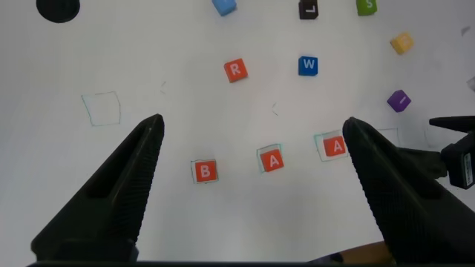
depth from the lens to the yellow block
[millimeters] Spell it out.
four hundred forty-eight millimetres
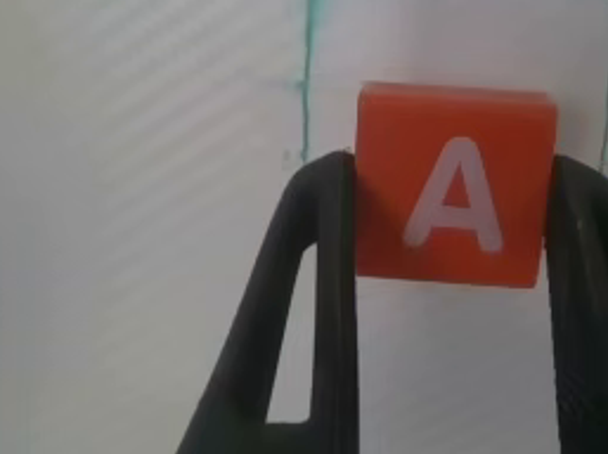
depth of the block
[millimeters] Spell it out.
one hundred fourteen millimetres
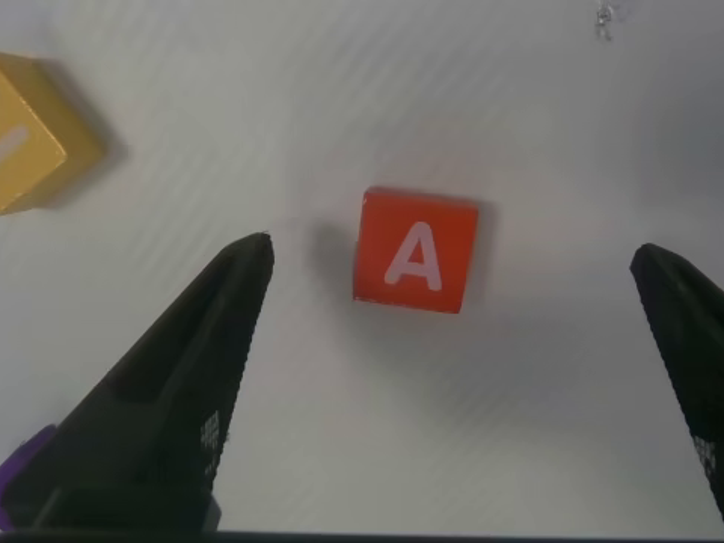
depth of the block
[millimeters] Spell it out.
one hundred twenty-nine millimetres
